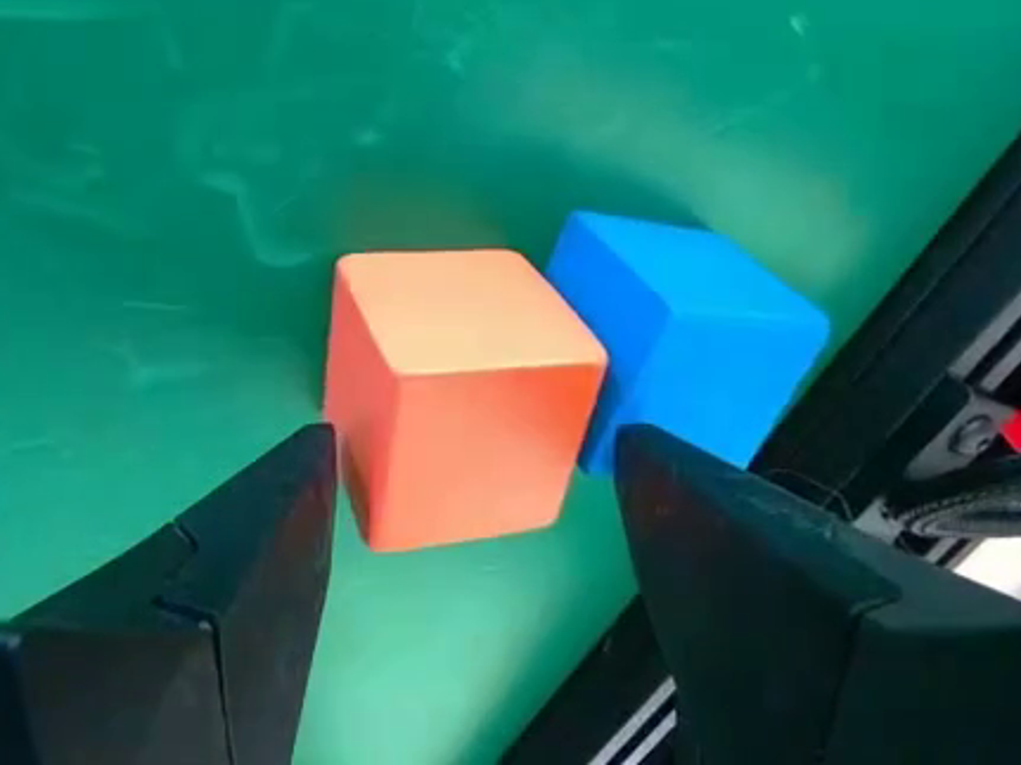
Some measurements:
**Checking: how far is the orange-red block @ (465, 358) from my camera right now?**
Approximately 91 millimetres

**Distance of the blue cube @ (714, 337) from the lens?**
Approximately 99 millimetres

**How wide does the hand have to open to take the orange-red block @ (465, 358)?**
Approximately 38 millimetres

